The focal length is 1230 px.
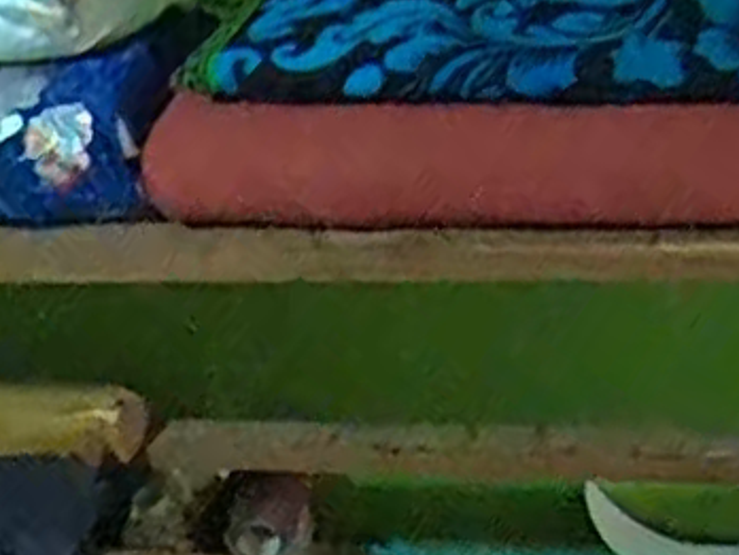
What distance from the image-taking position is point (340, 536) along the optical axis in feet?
3.793

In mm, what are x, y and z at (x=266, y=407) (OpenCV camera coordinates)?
(-73, 92, 884)

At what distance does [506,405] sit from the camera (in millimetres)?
798

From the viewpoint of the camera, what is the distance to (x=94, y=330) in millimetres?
870

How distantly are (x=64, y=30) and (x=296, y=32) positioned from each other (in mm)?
124

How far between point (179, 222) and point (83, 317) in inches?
9.40

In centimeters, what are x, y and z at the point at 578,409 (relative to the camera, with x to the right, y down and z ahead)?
(13.4, 8.4, 78.1)

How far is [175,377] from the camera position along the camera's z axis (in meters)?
0.880

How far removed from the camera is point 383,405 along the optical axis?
33.12 inches

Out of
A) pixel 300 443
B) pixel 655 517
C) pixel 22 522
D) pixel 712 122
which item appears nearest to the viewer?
pixel 712 122

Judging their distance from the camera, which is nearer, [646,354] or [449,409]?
[646,354]

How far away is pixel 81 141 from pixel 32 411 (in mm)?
315

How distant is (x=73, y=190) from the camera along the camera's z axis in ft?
2.161

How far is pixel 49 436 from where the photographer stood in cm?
90.5

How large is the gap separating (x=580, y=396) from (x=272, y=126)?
0.273 metres

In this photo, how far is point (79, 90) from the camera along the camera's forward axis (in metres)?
0.663

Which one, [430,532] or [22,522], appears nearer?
[22,522]

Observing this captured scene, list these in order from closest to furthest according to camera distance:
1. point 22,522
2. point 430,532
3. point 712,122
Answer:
point 712,122 < point 22,522 < point 430,532

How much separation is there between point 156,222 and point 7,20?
12.9 cm

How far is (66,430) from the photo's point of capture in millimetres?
901

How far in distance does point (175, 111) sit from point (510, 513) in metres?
0.563

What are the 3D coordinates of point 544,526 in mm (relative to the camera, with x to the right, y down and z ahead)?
(151, 215, 1058)

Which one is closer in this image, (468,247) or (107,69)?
(468,247)
